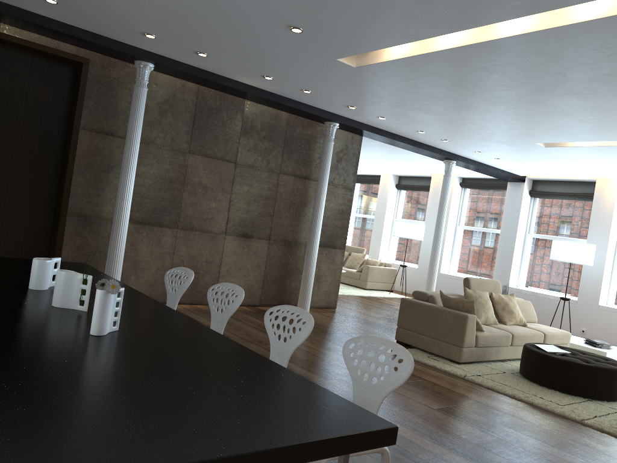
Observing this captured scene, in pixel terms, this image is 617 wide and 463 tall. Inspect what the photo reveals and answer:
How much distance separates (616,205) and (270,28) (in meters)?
8.00

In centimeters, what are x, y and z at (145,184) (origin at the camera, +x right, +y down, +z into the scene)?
(-204, -59, 668)

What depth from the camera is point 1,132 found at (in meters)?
5.87

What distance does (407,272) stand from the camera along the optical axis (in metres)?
13.5

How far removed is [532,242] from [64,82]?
30.7 ft

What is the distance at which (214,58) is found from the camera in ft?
19.7

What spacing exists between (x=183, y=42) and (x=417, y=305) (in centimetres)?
401

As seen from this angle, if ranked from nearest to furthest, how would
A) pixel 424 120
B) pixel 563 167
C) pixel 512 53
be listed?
pixel 512 53 → pixel 424 120 → pixel 563 167

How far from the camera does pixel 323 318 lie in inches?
306

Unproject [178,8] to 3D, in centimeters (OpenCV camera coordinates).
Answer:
(-113, -194, 464)

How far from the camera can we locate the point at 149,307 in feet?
9.53

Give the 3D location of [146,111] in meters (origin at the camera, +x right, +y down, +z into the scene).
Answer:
(-2.00, -1.48, 6.59)

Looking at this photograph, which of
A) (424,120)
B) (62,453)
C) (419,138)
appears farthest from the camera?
(419,138)

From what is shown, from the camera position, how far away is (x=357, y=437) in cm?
154

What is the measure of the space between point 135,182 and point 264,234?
205cm

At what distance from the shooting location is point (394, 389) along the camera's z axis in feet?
7.60

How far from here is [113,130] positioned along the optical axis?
20.9 feet

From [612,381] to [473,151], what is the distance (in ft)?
15.7

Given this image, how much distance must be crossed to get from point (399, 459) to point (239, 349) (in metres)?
1.52

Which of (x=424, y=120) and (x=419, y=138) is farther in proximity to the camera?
(x=419, y=138)

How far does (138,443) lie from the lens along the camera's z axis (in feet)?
4.16

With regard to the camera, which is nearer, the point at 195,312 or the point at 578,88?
the point at 578,88
